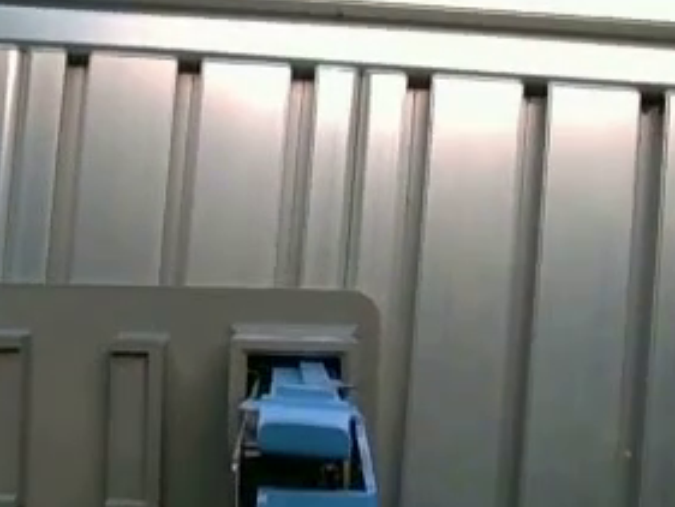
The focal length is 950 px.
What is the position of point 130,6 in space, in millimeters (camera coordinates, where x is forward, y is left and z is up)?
(329, 73, 87)

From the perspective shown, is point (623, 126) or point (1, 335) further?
point (623, 126)

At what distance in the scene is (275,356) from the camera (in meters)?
0.288

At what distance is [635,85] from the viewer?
0.333 meters

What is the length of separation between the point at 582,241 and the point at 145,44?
16.4 centimetres

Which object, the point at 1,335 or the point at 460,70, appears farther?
the point at 460,70

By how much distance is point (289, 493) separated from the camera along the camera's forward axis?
0.166 meters

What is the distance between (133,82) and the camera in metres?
0.325

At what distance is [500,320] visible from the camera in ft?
1.079

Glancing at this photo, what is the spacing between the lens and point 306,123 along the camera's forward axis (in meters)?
0.331

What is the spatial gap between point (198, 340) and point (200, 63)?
96mm

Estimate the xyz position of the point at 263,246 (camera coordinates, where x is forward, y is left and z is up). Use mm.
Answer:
(325, 26, 3)

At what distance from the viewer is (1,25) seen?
12.72 inches

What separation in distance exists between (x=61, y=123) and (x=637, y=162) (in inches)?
7.84

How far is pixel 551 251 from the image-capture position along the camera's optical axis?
1.084 feet

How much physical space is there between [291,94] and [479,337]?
4.14 inches

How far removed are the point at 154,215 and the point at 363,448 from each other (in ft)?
0.542

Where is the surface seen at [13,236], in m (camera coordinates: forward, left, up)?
(0.321, 0.113, 0.006)

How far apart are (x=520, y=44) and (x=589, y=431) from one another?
0.133 m

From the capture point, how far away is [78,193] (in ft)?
1.061
